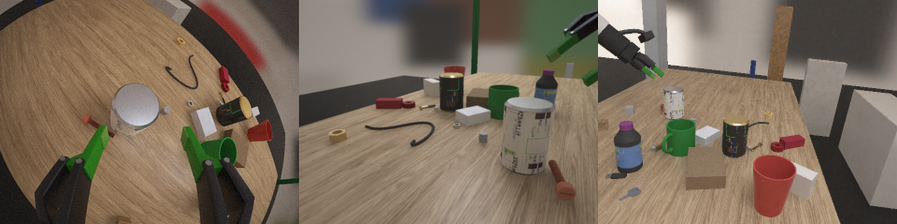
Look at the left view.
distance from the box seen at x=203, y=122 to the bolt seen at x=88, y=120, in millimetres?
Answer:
285
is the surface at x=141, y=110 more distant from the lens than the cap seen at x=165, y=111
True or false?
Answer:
False
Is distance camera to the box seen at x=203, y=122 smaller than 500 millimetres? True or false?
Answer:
True
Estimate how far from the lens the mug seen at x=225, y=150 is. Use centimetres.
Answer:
29.9
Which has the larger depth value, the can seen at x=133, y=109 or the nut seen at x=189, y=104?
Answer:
nut
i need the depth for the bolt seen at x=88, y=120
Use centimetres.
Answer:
23.5
